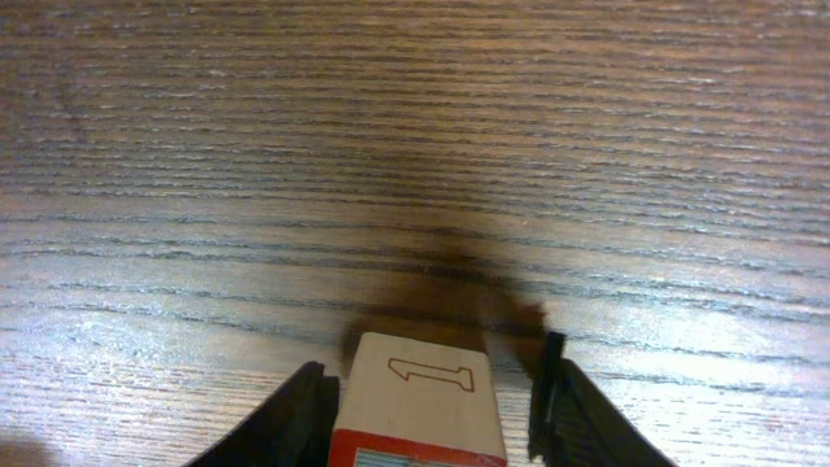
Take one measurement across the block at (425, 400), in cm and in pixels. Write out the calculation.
Actual size ≈ 3.0 cm
Edge pixels: (344, 400), (496, 400)
Size in pixels = 496 − 344 = 152 px
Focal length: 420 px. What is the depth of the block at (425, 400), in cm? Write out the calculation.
Distance from the camera = focal length × actual size / size in pixels = 420 × 3.0 / 152 = 8.3 cm
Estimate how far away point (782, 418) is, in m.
0.100
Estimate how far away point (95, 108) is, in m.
0.086
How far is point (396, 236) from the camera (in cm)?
9.1
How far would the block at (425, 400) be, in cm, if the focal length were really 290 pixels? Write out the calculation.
Distance from the camera = focal length × actual size / size in pixels = 290 × 3.0 / 152 = 5.7 cm
